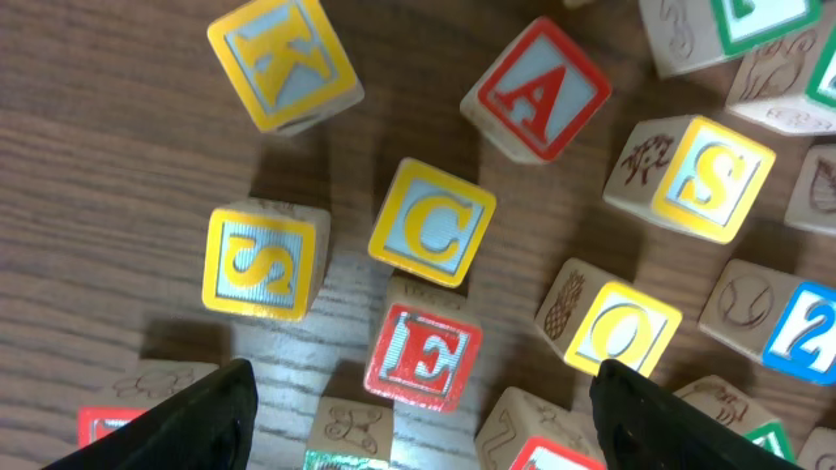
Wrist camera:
- gripper approach distance the yellow-framed cube at pixel x=274, y=41 (millimetres): 50
